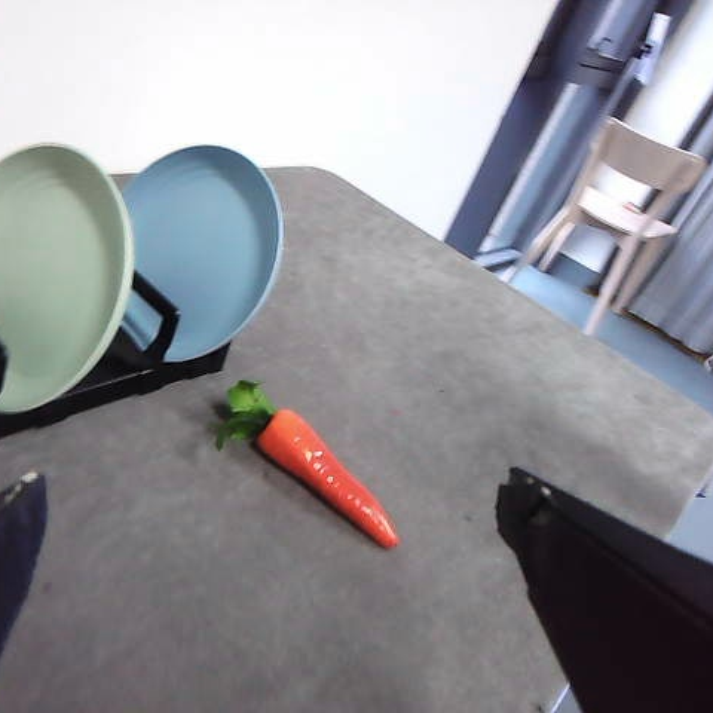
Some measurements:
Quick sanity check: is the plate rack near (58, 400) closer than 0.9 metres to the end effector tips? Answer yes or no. yes
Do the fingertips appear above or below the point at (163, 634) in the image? above
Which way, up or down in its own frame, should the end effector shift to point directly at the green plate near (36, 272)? down
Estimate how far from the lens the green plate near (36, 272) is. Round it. 0.53 metres
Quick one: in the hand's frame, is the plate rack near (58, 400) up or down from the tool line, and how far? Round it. down by 0.14 metres
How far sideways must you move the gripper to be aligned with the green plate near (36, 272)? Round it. left by 0.19 metres
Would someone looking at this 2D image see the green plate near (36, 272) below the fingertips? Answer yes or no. no
